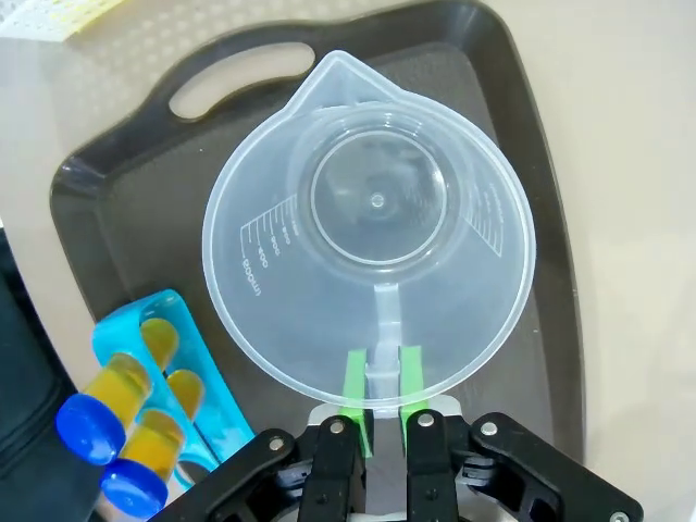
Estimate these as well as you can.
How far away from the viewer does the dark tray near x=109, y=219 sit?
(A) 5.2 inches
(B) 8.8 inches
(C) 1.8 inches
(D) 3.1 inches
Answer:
(B) 8.8 inches
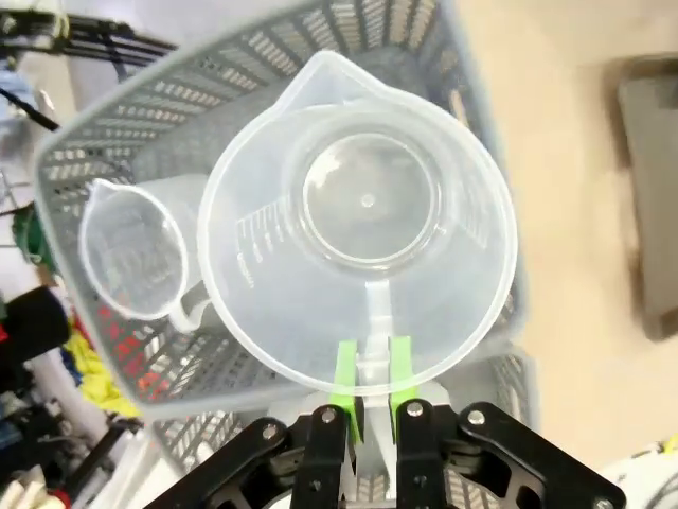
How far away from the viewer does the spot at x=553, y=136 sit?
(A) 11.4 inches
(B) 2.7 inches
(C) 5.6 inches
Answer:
(A) 11.4 inches
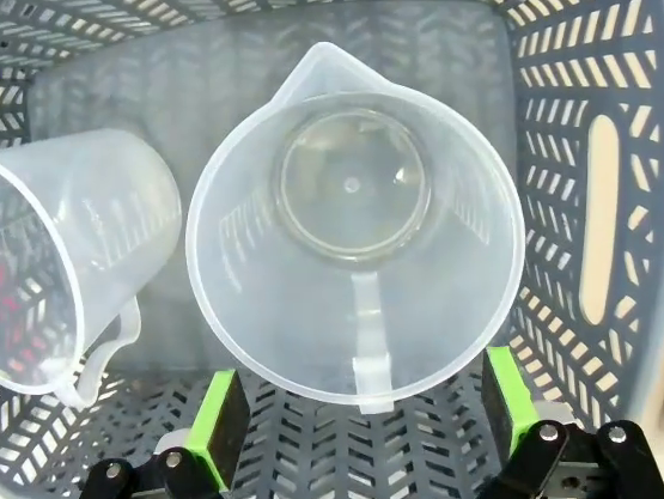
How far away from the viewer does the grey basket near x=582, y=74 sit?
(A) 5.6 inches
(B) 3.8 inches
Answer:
(A) 5.6 inches
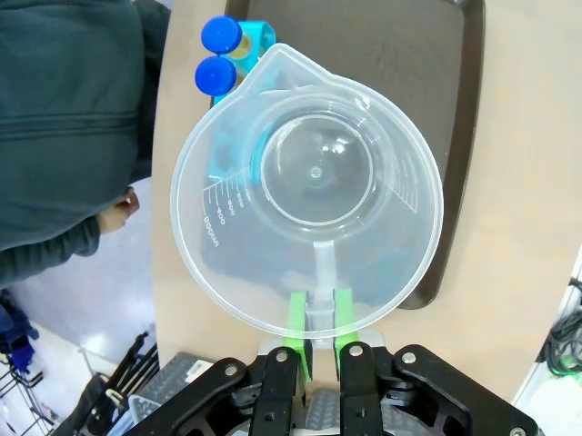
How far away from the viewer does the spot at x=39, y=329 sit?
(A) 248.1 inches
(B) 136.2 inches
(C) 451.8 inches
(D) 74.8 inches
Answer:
(D) 74.8 inches
